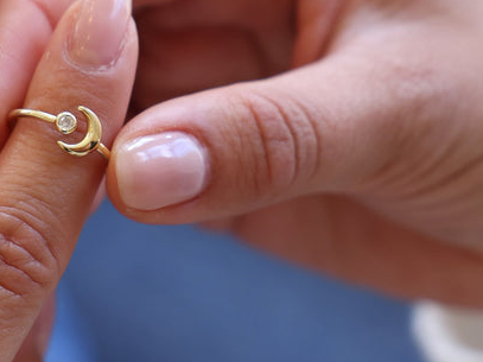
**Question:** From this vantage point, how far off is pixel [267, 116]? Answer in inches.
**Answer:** about 9.3 inches

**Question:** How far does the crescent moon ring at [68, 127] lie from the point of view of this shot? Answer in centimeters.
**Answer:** about 22.6 centimeters

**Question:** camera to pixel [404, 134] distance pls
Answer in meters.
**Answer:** about 0.259 meters

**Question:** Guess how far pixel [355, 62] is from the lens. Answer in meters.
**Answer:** about 0.254 meters

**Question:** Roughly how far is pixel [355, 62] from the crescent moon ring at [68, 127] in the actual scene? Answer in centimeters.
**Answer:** about 6.0 centimeters

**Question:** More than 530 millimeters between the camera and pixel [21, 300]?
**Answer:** no

